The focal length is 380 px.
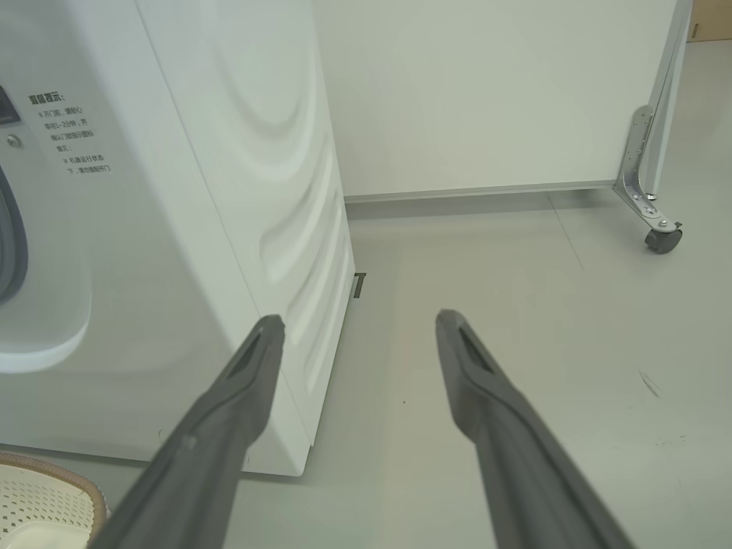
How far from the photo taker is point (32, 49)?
18.1 centimetres

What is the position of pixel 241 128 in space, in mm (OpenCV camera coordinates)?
(-104, -123, 320)

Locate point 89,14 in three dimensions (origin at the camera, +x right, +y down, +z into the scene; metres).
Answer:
(-0.133, -0.126, 0.177)

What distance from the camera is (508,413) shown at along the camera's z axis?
0.245 ft

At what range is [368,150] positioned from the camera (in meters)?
0.79

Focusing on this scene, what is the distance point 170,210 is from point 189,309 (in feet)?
0.27

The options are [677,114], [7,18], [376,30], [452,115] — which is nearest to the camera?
[7,18]

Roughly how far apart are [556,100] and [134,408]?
0.83 meters

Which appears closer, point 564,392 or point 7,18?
point 7,18

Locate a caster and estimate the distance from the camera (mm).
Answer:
(662, 238), 690 mm

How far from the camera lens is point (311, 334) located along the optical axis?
502mm

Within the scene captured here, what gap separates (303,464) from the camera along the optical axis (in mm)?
464

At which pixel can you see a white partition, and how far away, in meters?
[487,89], 0.712 meters

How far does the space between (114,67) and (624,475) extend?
1.968 ft

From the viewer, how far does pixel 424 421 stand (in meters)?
0.52

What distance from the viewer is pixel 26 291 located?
333 millimetres

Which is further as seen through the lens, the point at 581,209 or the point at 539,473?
the point at 581,209

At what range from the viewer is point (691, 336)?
564mm

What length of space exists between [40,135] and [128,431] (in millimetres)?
367
